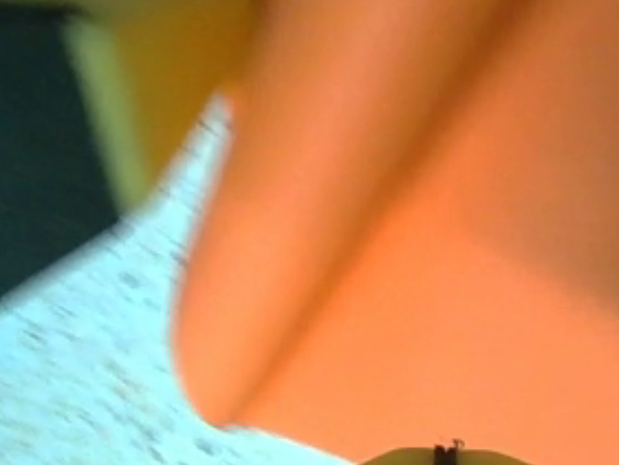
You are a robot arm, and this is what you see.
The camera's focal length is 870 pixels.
**Question:** Is the paper at (589, 188) farther from the camera than the surface at (424, 201), or is it the other way around? Use a full sentence.
**Answer:** Of the pair the paper at (589, 188) and the surface at (424, 201), the one farther out is the surface at (424, 201).

**Question:** Range to the surface at (377, 104)? Use a full sentence.
**Answer:** The surface at (377, 104) is at a depth of 11.0 cm.

**Question:** Camera distance of the surface at (78, 131)? Use a full sentence.
**Answer:** The camera sees the surface at (78, 131) at a depth of 11.6 cm.

**Question:** Give the depth of the surface at (606, 289) relative to the camera. Use a full sentence.
**Answer:** The image puts the surface at (606, 289) at a depth of 11.1 cm.

**Question:** Could you estimate how far the surface at (556, 269) is from the camera? Use a full sentence.
**Answer:** As far as I can tell, the surface at (556, 269) is 11.6 cm from the camera.

